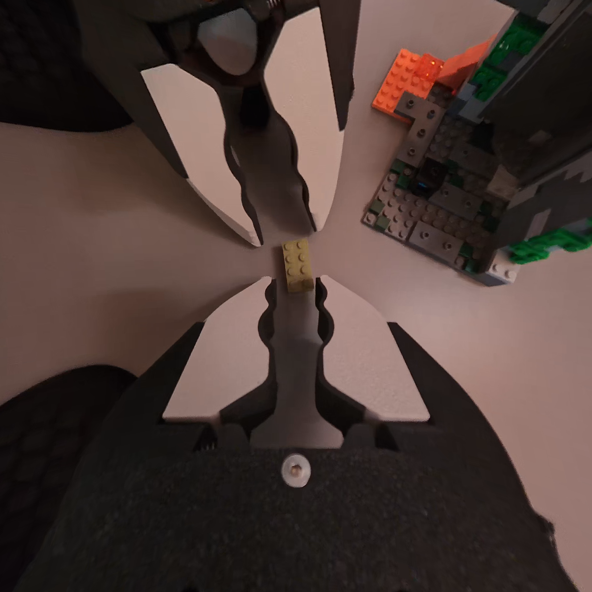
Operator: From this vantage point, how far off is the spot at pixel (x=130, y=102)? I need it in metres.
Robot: Roughly 0.102m.
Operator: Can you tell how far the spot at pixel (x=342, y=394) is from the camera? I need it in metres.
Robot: The depth is 0.068m.
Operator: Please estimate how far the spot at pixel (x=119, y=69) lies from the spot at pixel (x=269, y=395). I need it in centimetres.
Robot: Straight line: 13.2cm.
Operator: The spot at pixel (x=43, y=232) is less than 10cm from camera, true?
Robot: no
